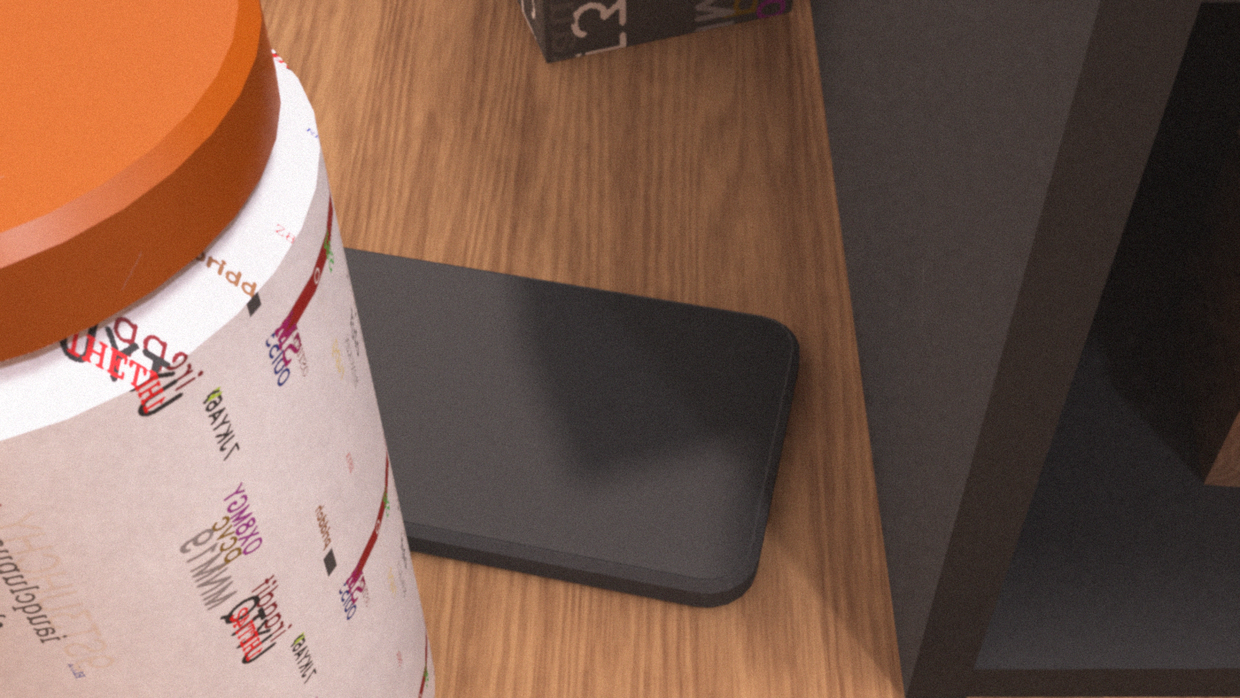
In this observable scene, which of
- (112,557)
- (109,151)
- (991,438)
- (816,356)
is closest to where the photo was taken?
(109,151)

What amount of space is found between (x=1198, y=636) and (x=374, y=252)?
0.606 ft

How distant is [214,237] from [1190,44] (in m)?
0.293

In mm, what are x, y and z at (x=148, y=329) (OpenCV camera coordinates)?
(-47, -2, 146)

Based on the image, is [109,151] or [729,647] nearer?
[109,151]

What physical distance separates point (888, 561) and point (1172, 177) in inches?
4.86

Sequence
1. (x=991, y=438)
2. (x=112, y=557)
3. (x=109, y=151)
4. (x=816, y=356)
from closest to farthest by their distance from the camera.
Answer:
(x=109, y=151)
(x=112, y=557)
(x=991, y=438)
(x=816, y=356)

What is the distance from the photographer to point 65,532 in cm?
15.4

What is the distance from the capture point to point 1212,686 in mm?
259

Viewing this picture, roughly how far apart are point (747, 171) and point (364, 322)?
0.102 m

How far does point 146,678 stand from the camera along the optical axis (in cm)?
17.8

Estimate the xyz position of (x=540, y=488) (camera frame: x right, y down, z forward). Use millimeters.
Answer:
(-15, 27, 283)

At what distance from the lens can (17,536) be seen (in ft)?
0.498

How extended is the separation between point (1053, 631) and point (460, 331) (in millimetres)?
133

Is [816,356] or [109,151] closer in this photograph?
[109,151]

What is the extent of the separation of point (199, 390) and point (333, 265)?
0.027 metres

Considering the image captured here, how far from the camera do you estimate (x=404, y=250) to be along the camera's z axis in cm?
33.8

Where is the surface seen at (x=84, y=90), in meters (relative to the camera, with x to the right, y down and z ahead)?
(-0.052, -0.025, 0.144)

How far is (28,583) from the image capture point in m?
0.158

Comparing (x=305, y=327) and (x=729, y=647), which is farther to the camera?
(x=729, y=647)

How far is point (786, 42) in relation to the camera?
1.270 feet

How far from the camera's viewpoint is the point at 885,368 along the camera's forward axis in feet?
0.922

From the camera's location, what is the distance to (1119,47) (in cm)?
15.4
